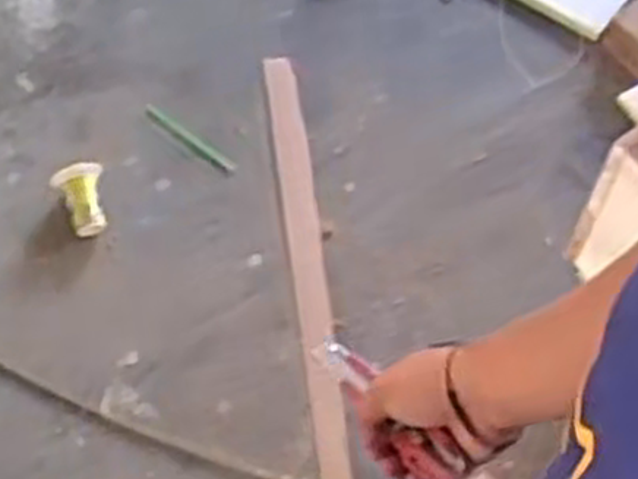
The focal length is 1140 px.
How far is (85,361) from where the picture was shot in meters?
1.480

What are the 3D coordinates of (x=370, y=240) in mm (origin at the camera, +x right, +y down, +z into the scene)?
(70, 3, 1585)

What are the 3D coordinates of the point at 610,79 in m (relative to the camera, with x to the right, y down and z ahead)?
(0.409, -0.221, 1.664)

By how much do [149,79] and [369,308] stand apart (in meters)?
0.478

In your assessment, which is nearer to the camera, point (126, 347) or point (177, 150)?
point (126, 347)

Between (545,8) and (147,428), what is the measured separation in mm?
843

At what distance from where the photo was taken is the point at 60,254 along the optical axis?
1.548 meters

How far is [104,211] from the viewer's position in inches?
61.54

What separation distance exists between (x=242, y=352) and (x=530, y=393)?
2.899 feet

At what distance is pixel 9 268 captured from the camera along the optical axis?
1.538m

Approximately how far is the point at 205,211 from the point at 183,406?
0.938 ft

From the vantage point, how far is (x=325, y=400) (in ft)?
4.628

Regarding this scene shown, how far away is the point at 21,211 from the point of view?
5.184 feet

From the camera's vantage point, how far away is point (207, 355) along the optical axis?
1.502 meters

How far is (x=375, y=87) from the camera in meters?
1.696

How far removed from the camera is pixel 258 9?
68.21 inches

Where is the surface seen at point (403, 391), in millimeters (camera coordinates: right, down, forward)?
(52, 94, 704)

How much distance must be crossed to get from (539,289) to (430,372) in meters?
0.863

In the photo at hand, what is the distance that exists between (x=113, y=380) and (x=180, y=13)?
58.8cm
